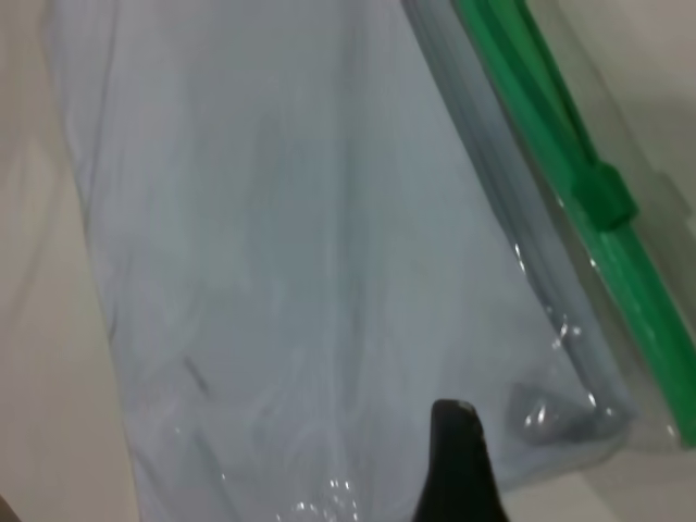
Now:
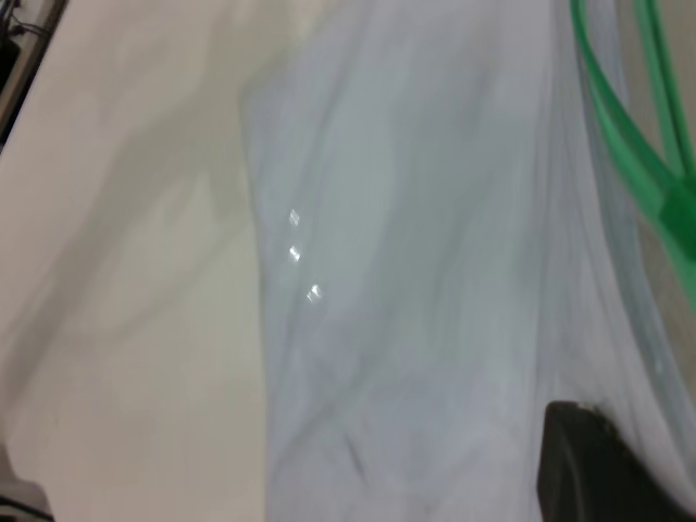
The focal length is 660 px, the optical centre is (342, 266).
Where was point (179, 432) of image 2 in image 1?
[89, 378]
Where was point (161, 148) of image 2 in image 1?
out of view
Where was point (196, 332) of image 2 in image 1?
[73, 280]
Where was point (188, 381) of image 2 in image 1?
[81, 328]
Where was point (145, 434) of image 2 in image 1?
[64, 397]
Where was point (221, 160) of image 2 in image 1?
[41, 107]
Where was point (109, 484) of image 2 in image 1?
[50, 459]
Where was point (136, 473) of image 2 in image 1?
[68, 436]
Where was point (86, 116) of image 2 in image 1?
out of view
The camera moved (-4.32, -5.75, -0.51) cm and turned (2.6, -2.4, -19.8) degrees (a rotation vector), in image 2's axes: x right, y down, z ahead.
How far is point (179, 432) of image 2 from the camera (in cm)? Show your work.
In image 1: (89, 378)
Lens distortion: small
With the camera's turn undone = (89, 378) rotated by (-2.6, 2.4, 19.8) degrees = (91, 319)
Shift in y = 319 - 432 = -113 px
Pixels from centre = 319 - 266 = 53 px
Depth = (focal length * move down - pixels from centre * move ahead) / shift = (660 * (-5.75) - 53 * (-0.51)) / (-113) = (-3795 - (-27.03)) / (-113) = -3767.97 / (-113) = 33.3 cm
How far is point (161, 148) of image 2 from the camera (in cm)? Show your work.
In image 1: out of view, so can't triangulate
Estimated depth ≈ 43.7 cm
